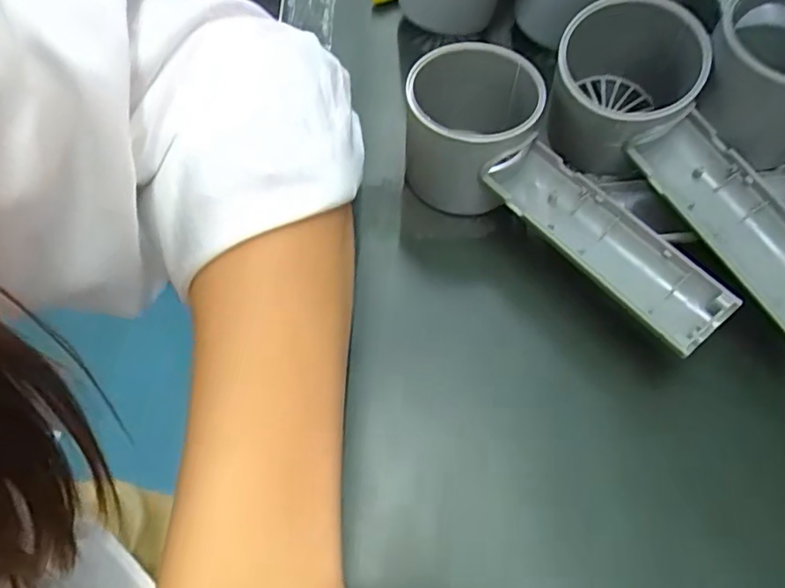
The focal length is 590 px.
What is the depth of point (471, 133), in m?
0.237
